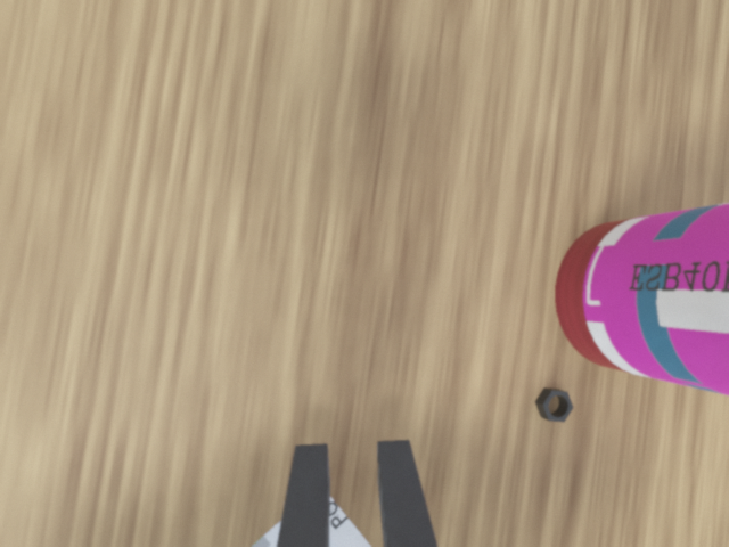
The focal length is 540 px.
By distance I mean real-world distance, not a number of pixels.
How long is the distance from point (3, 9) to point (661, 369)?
196 mm

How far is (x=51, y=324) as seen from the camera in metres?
0.140

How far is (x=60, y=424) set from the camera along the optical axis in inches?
5.53

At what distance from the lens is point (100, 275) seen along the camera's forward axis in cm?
14.3

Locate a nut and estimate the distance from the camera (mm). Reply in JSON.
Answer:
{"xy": [562, 408], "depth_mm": 173}

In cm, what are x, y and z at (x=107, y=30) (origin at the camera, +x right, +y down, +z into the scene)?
(-6.9, -6.6, 14.5)

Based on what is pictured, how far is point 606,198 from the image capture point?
0.594 ft

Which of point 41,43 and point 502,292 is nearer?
point 41,43

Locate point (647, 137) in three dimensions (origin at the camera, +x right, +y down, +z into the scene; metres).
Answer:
(0.098, -0.047, 0.186)

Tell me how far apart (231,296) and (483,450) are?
9.1 centimetres

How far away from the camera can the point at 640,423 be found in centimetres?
18.3

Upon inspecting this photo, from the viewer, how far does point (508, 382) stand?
17.1 centimetres

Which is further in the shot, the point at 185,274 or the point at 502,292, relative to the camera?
the point at 502,292

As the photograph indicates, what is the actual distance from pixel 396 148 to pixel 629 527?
0.148m

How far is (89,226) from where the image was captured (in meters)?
0.143

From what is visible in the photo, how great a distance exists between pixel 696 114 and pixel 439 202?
0.103 metres

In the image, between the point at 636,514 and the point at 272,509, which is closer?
the point at 272,509

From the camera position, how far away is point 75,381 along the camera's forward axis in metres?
0.142
